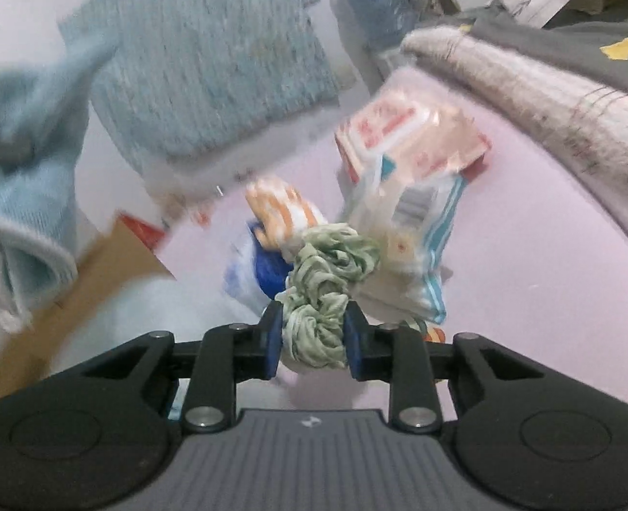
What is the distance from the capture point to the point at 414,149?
0.943 feet

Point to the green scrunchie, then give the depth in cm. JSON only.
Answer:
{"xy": [322, 288], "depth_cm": 14.3}

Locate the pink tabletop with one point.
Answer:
[548, 279]

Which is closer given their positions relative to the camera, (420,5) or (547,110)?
(547,110)

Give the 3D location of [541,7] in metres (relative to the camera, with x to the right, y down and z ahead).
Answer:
(0.325, -0.342, 0.341)

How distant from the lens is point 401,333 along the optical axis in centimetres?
9.6

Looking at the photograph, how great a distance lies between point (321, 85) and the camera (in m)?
1.603

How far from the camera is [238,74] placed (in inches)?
60.62

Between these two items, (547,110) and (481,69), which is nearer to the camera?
(547,110)

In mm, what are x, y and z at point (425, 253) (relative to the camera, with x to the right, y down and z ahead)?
(67, -1, 211)

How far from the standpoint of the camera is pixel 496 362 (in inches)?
3.10

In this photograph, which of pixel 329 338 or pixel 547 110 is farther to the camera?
pixel 547 110

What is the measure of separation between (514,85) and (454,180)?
6.15 inches

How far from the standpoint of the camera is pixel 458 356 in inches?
3.27

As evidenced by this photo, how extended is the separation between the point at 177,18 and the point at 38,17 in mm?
937

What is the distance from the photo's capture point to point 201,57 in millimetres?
1476

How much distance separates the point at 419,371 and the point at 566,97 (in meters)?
0.260

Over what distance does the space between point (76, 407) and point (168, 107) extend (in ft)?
6.091

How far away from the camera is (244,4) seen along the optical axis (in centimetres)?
135.2
